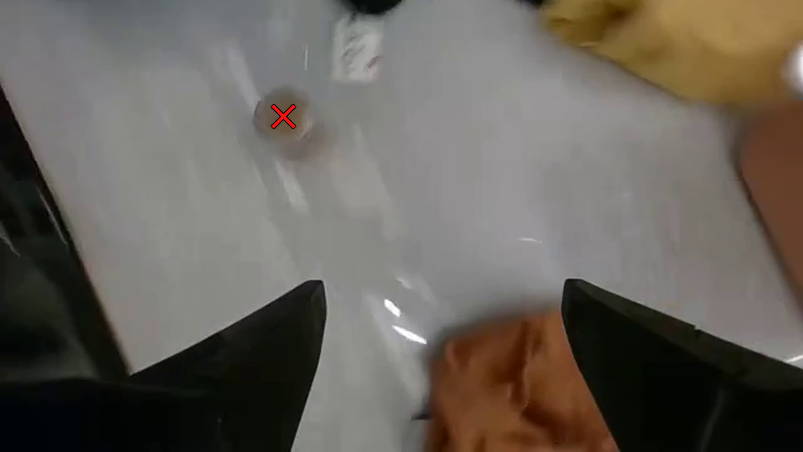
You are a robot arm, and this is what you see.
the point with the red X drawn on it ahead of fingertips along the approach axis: 22.4 centimeters.
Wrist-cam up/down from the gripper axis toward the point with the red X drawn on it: Up.
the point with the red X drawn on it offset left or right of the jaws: 10.4 centimeters left.
